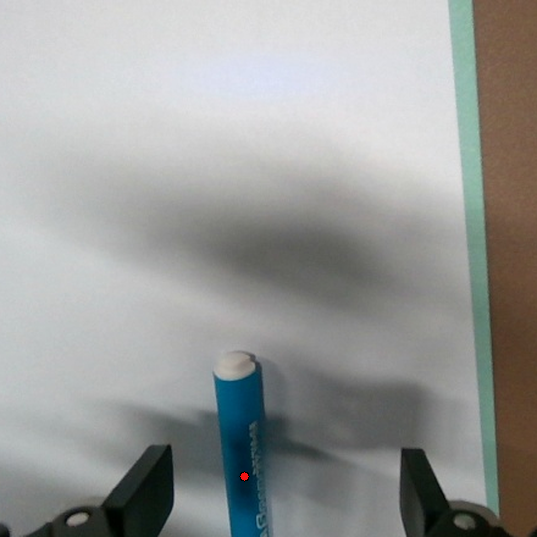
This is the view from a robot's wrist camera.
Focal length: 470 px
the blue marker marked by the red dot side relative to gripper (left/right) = Left
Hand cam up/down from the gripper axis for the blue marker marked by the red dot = Down
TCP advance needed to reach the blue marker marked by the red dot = 0.5in
